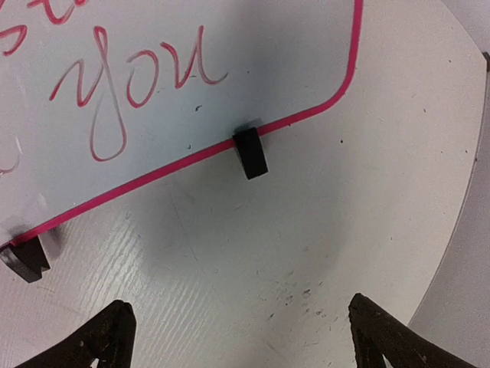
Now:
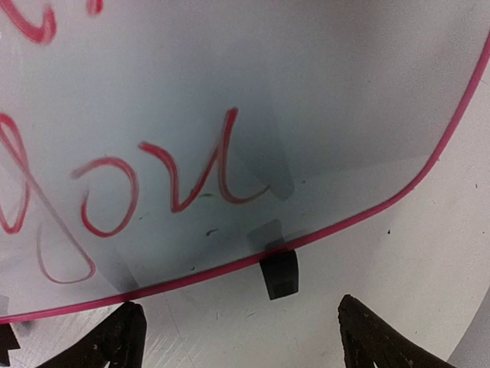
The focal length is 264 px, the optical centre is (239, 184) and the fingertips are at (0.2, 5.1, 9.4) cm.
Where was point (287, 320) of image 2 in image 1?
[267, 211]
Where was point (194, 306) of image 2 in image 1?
[193, 202]
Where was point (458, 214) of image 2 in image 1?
[410, 133]
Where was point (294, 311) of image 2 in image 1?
[272, 205]
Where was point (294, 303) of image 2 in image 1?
[270, 193]
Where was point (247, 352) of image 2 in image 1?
[240, 244]
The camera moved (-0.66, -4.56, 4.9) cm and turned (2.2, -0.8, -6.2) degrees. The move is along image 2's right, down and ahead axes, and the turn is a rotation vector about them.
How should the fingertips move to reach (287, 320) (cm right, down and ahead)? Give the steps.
Match in image 1: (267, 211)
Lens distortion: too large to triangulate
Estimated depth: about 13.0 cm
Right of the camera: about 2.6 cm
Down from the camera: about 7.4 cm
Offset = (right, down, depth) - fingertips = (2.6, 7.4, 13.0) - (0.2, 5.1, 9.4) = (2.4, 2.3, 3.6) cm
Between the fingers? no
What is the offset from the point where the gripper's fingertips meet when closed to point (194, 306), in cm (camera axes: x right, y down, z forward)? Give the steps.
Match in image 1: (193, 202)
Lens distortion: too large to triangulate
Estimated depth: about 12.1 cm
Right of the camera: about -2.2 cm
Down from the camera: about 6.1 cm
Offset = (right, down, depth) - fingertips = (-2.2, 6.1, 12.1) - (0.2, 5.1, 9.4) = (-2.4, 1.0, 2.7) cm
Between the fingers? no
